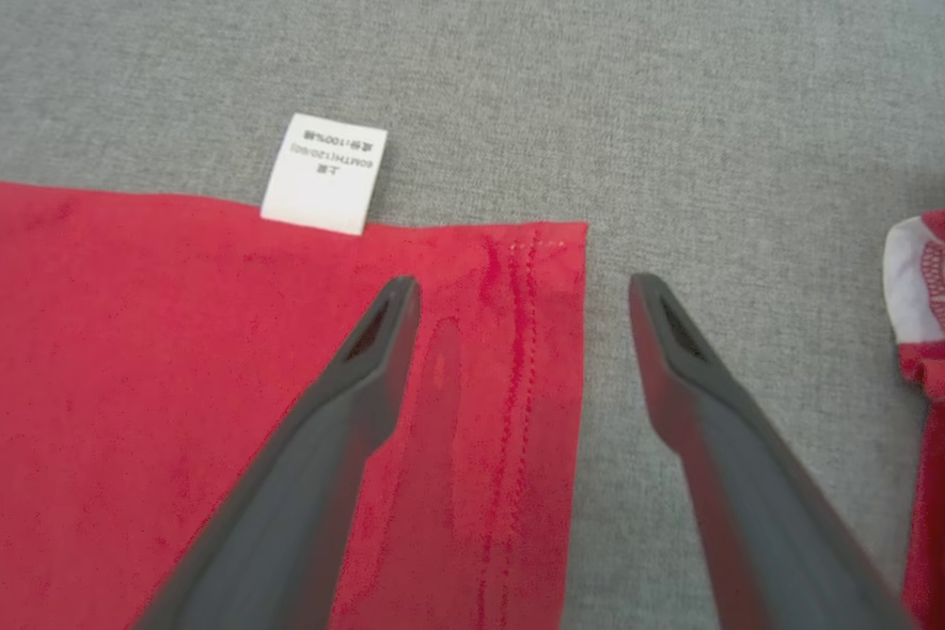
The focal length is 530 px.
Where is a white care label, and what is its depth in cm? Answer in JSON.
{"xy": [325, 175], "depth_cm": 14.2}
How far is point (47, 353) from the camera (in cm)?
12.7
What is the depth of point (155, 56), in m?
0.159
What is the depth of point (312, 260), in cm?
13.8
